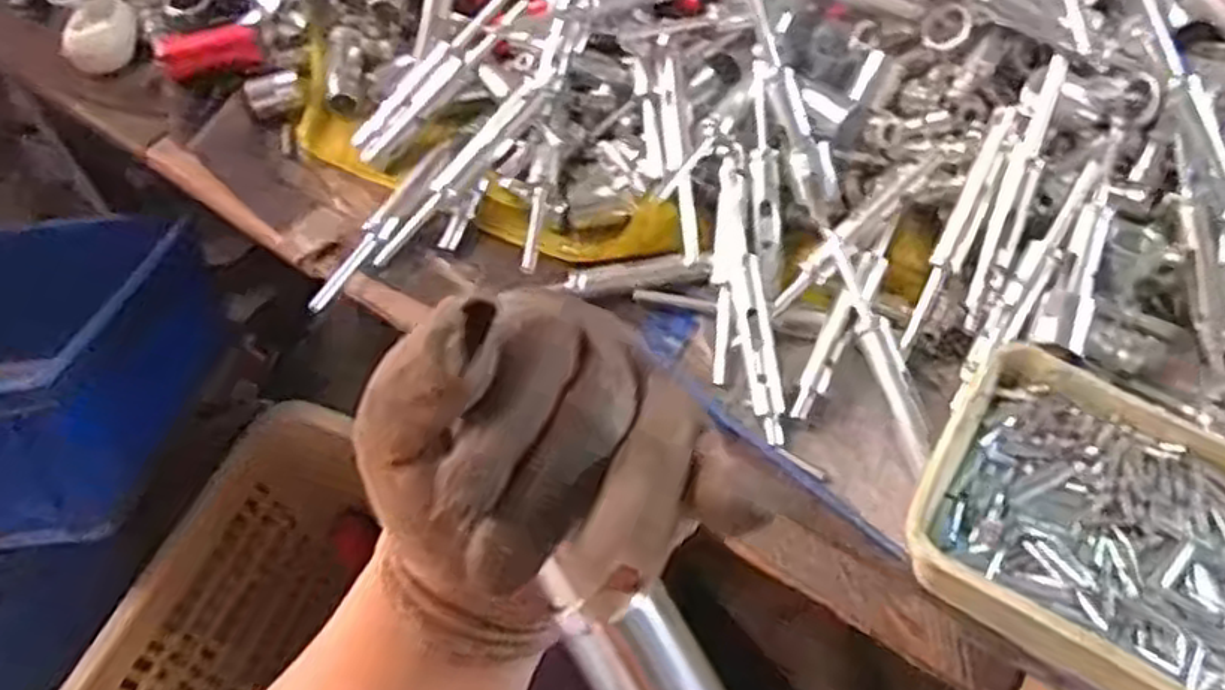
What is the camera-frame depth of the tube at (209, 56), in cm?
65.4
